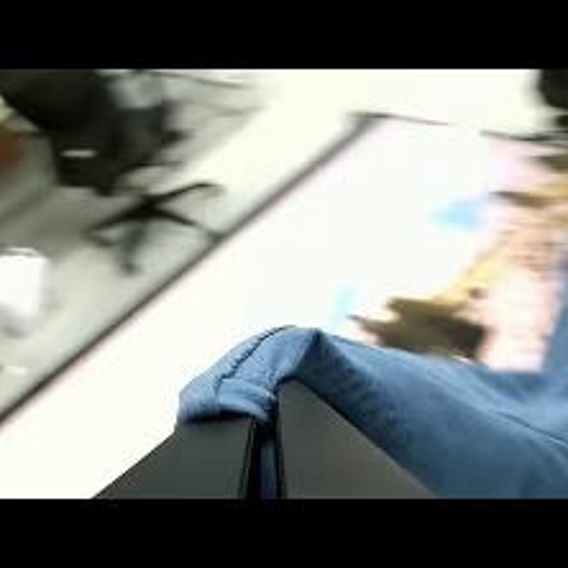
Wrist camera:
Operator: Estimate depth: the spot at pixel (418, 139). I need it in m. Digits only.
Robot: 1.336
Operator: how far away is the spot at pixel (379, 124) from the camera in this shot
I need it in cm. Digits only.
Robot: 142.9
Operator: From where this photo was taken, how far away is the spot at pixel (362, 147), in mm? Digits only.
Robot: 1375
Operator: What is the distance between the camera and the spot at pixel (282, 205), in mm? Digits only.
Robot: 1277
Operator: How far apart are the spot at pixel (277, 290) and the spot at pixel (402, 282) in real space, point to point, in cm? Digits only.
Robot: 21.7
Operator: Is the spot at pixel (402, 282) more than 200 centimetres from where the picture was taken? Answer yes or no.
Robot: no
